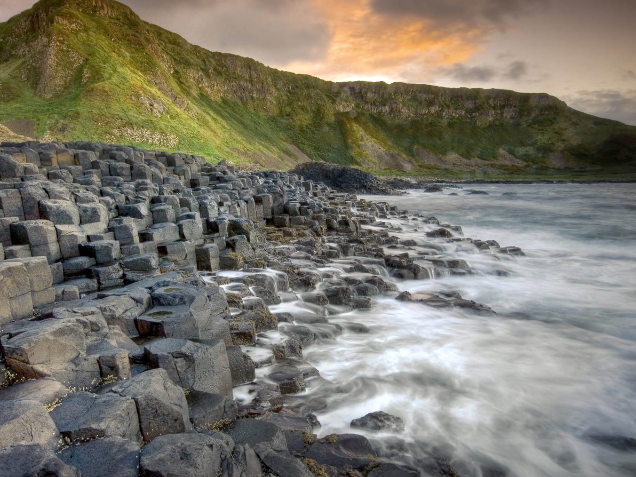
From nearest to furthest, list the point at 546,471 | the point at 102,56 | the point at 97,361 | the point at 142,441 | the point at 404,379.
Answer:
the point at 142,441 < the point at 97,361 < the point at 546,471 < the point at 404,379 < the point at 102,56

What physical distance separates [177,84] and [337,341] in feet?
250

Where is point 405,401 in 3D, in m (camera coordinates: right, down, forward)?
(1.33, 2.53, 6.44)

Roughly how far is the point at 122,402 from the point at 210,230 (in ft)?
31.0

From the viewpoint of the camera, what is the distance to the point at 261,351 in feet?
22.8

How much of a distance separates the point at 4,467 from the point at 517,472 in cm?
540

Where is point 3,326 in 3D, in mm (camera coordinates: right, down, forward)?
(-4078, 1142, 4949)

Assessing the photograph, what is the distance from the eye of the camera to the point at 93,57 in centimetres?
4966

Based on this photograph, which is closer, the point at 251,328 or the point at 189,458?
the point at 189,458

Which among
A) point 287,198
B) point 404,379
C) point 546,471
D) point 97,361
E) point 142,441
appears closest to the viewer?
point 142,441

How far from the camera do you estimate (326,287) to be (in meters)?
10.7

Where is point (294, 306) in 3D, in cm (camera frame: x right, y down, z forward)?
(-58, 161, 954)

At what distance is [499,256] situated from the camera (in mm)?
16627

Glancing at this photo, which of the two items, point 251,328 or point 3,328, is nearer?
point 3,328

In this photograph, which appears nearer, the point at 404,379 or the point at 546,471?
the point at 546,471

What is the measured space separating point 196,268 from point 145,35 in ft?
258

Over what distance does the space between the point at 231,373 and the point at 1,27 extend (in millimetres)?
89690

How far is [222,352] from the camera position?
17.9ft

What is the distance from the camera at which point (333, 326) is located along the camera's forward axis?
28.5 feet

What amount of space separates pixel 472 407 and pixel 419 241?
11.7 metres

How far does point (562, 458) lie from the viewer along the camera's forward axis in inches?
218

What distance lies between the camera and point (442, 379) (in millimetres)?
7218

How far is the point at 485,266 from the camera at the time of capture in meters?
14.9
